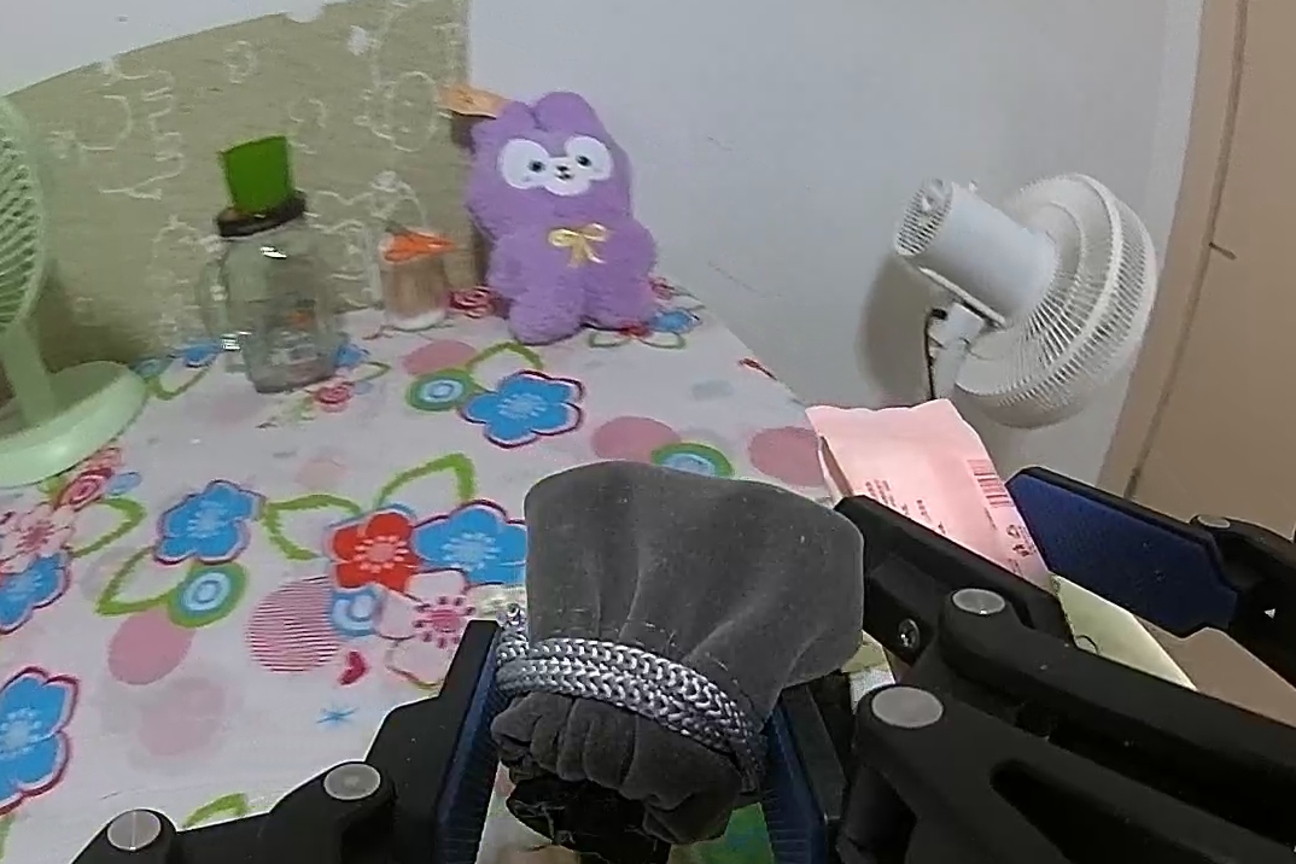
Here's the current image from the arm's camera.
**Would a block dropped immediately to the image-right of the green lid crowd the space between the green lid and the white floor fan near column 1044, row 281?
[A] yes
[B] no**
A

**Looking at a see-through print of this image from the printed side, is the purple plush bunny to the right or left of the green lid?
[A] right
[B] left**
A

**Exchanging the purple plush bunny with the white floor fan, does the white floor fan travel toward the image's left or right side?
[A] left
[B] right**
A

